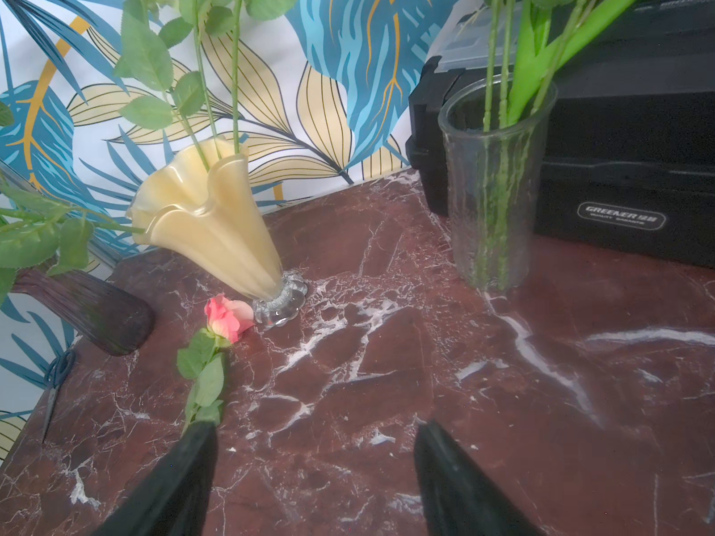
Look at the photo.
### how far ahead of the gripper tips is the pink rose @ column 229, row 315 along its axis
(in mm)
About 294 millimeters.

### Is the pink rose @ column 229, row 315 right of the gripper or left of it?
Left.

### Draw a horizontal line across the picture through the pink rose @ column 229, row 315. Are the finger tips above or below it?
Below.

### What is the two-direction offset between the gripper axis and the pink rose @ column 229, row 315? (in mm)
Left: 123 millimeters; down: 168 millimeters.

